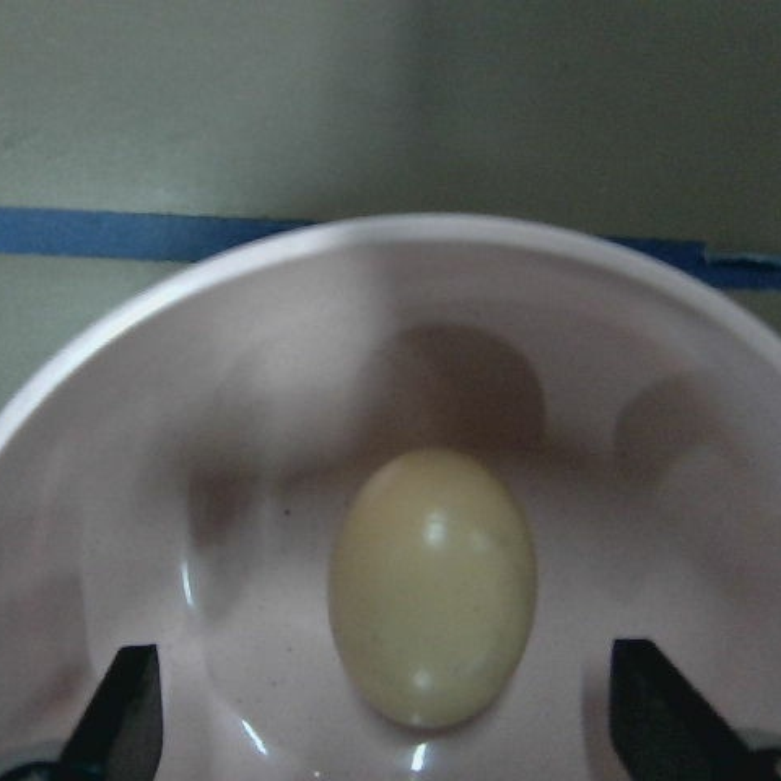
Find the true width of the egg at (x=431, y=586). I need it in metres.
around 0.041m
